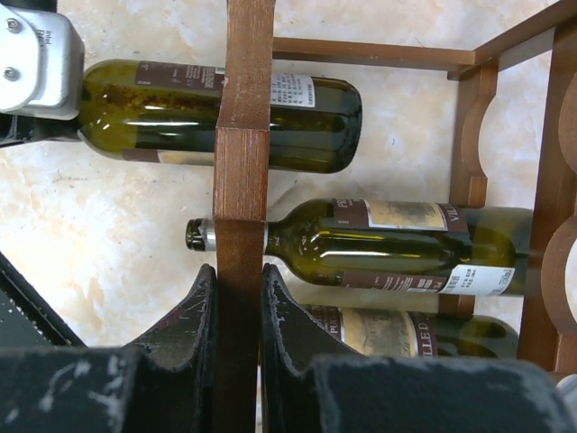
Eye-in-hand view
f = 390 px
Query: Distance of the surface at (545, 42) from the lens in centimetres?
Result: 28
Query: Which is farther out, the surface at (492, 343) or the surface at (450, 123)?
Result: surface at (450, 123)
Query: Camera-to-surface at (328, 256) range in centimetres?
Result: 30
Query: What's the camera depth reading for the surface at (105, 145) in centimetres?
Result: 26
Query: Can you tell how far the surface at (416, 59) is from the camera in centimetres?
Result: 34
